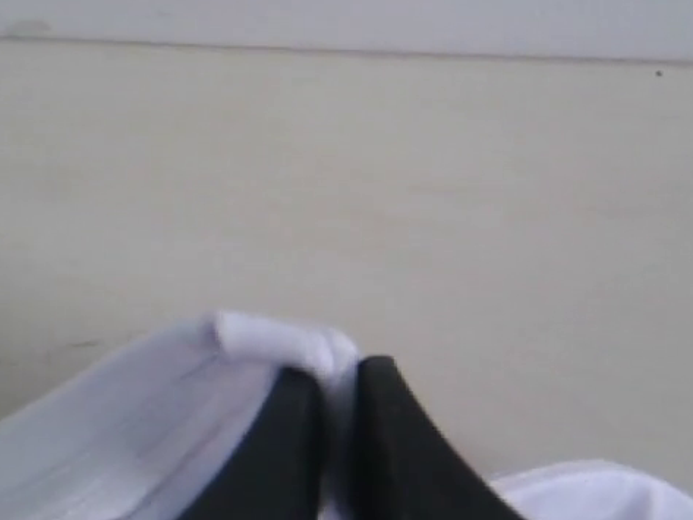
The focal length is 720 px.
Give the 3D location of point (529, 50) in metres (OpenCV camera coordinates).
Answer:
(0.060, -0.069, 0.235)

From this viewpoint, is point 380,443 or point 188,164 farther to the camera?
point 188,164

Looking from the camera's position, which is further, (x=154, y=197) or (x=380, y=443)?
(x=154, y=197)

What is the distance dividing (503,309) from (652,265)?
45 millimetres

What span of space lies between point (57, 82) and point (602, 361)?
0.652 ft

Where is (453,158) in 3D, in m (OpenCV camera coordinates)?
(0.034, -0.032, 0.226)

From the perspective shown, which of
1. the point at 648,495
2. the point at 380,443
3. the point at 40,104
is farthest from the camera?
the point at 40,104

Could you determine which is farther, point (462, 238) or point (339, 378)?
point (462, 238)

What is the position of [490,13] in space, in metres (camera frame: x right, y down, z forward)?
(0.045, -0.077, 0.223)

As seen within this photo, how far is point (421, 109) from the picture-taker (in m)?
0.233

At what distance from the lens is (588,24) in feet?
0.729

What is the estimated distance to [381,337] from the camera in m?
0.210

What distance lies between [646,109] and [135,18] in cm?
17.2

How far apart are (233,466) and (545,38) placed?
0.189 m

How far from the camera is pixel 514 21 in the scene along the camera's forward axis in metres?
0.225

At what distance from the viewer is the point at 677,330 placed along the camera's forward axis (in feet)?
0.670

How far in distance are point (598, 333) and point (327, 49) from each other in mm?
127

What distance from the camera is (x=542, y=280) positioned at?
212mm

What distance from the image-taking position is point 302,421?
0.096m

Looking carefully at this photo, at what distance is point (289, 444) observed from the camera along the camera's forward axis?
90 mm

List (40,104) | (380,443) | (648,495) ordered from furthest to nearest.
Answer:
1. (40,104)
2. (648,495)
3. (380,443)

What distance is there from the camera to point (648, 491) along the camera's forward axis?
192 millimetres

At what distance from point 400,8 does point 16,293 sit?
0.490ft
